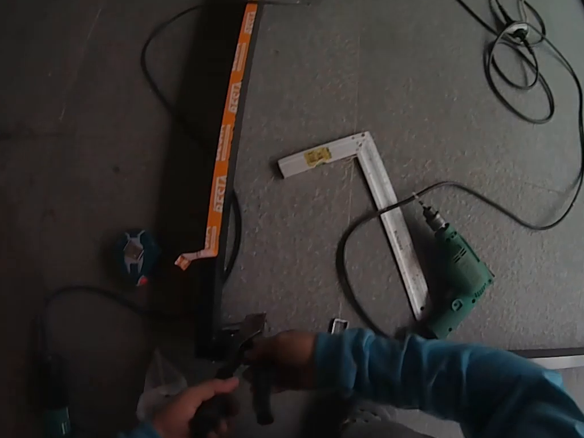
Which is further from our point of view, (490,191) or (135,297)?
(490,191)

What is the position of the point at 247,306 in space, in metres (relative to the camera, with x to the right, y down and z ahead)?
(-0.075, 0.146, 0.576)

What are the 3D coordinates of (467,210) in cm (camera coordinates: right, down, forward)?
(33.9, -2.4, 61.8)

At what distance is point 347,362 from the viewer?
0.34 meters

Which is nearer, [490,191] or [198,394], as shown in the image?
[198,394]

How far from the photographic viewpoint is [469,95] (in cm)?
65.2

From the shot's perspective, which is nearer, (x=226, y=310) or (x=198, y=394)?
(x=198, y=394)

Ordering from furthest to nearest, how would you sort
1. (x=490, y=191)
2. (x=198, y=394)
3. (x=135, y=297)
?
(x=490, y=191), (x=135, y=297), (x=198, y=394)

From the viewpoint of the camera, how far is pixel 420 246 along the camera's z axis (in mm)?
596

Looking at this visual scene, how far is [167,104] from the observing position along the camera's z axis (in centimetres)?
61.2

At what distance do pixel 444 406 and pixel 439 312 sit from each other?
29.2 centimetres

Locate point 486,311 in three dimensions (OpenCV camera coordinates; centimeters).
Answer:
(38.5, 17.4, 59.4)

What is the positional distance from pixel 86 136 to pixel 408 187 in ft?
2.08

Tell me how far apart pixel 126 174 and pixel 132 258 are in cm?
16.4

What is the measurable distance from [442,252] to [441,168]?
0.17 m

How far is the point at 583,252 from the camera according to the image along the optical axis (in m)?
0.63

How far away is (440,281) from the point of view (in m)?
0.57

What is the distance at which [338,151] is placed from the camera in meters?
0.60

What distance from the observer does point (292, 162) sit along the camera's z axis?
600 millimetres

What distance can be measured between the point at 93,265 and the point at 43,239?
13.5 centimetres

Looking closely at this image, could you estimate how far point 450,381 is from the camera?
0.968ft

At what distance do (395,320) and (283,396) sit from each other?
24.4cm

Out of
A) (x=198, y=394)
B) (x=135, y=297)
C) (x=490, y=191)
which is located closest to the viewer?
(x=198, y=394)
